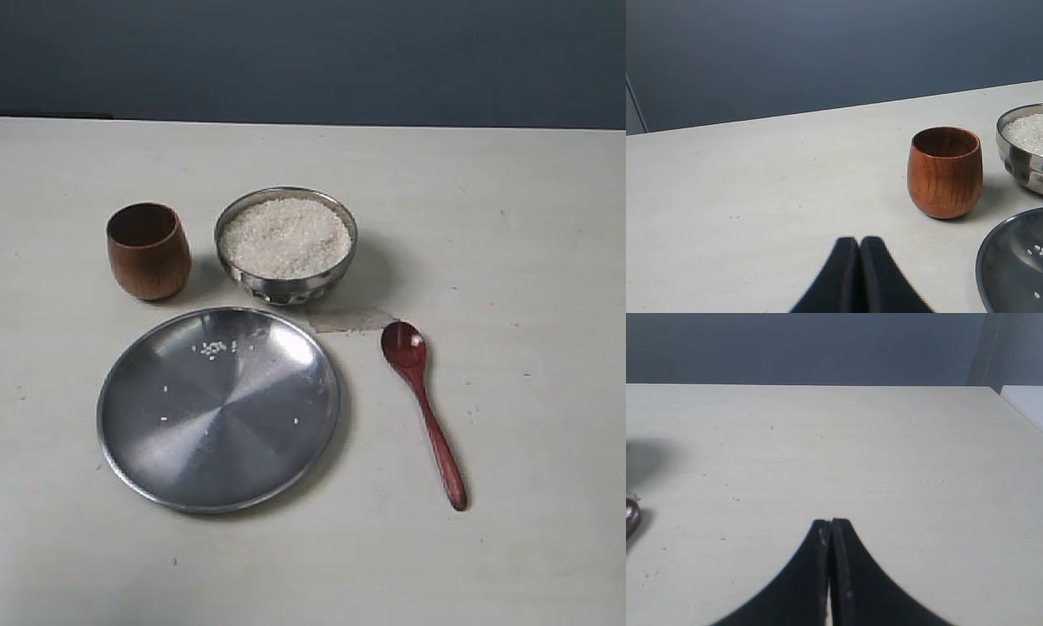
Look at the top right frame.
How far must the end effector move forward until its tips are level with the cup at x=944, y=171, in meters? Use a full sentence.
The cup at x=944, y=171 lies ahead of the gripper tips, along the gripper axis, by 0.249 m.
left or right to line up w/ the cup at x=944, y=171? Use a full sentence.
With respect to the fingers, the cup at x=944, y=171 is located on the right.
